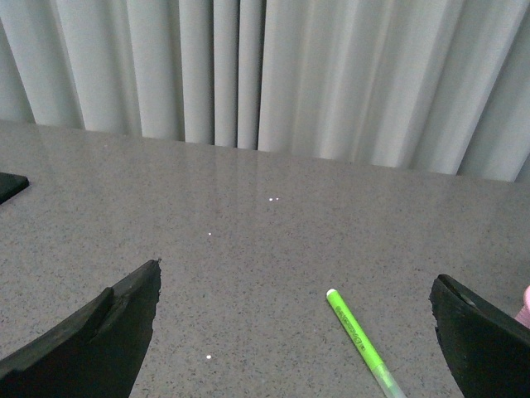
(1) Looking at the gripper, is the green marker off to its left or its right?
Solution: right
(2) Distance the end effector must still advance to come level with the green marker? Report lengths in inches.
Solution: around 4.3 inches
